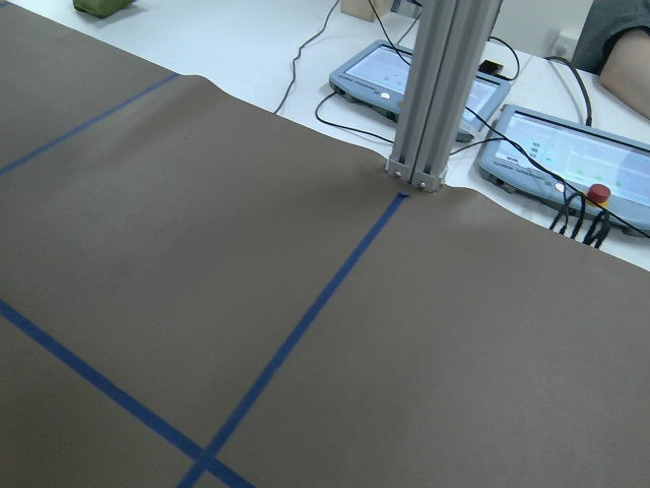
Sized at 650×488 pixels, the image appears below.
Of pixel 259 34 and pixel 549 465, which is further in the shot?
pixel 259 34

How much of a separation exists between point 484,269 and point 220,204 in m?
0.294

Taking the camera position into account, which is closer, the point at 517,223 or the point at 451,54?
the point at 451,54

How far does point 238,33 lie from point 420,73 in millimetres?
705

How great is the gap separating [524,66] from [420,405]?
2.940 ft

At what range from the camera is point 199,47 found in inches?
38.81

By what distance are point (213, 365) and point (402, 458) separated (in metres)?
0.168

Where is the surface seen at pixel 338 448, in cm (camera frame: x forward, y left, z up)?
(35.6, -0.9, -15.6)

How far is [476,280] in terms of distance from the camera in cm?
47.7

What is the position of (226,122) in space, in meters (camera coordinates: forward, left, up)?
(0.630, 0.133, 0.161)

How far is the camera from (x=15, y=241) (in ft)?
1.539

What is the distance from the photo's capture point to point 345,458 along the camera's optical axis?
1.154ft

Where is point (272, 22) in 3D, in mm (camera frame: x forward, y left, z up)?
(1089, 124, 509)

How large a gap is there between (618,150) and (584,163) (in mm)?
83

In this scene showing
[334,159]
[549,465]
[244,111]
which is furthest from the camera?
[244,111]

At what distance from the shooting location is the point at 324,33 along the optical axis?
3.507ft

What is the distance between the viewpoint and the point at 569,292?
0.475 meters

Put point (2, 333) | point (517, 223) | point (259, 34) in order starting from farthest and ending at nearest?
point (259, 34) → point (517, 223) → point (2, 333)

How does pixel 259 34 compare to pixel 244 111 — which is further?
pixel 259 34

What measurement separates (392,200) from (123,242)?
0.969 ft

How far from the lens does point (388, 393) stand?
0.389m

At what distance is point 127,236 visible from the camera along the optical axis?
0.485 metres

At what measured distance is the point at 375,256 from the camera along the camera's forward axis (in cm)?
48.9
